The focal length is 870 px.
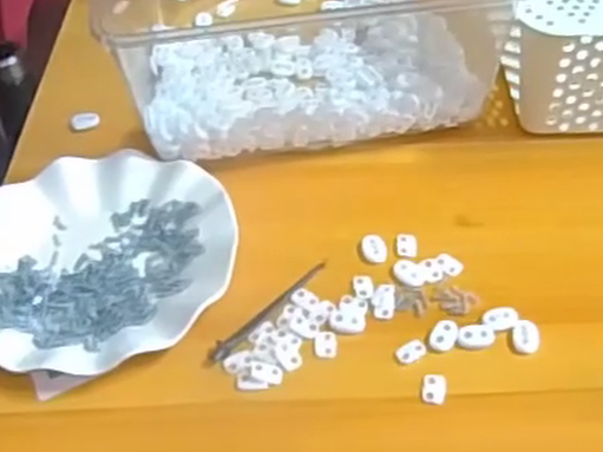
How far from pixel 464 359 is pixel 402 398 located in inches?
1.82

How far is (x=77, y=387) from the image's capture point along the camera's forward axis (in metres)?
0.549

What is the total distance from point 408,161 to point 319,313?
15.8cm

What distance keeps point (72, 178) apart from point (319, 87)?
0.210 m

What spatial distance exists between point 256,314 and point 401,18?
327 mm

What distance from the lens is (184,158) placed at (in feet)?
2.129

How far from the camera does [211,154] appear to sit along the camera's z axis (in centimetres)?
65.4

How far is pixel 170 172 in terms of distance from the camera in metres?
0.646

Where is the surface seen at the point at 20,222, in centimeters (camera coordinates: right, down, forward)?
(-19.4, -0.4, 62.6)

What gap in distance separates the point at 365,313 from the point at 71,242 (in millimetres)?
213

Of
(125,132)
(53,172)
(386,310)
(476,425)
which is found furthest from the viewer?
(125,132)

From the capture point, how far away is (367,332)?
564 millimetres

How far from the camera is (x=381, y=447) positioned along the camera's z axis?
0.516 meters

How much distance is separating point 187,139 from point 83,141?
10.9 centimetres

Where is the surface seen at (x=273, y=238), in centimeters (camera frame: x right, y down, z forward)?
(-1.9, 0.8, 61.3)

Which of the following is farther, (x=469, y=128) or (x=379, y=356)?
(x=469, y=128)

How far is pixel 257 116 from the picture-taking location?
2.108 ft

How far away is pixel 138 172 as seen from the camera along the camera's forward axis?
650 mm

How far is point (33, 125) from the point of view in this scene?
2.362 ft

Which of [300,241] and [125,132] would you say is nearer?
[300,241]

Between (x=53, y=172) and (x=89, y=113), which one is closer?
(x=53, y=172)

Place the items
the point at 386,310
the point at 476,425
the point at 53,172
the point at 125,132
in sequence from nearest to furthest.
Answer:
the point at 476,425
the point at 386,310
the point at 53,172
the point at 125,132

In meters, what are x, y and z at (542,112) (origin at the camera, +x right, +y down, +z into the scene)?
(0.186, -0.087, 0.660)
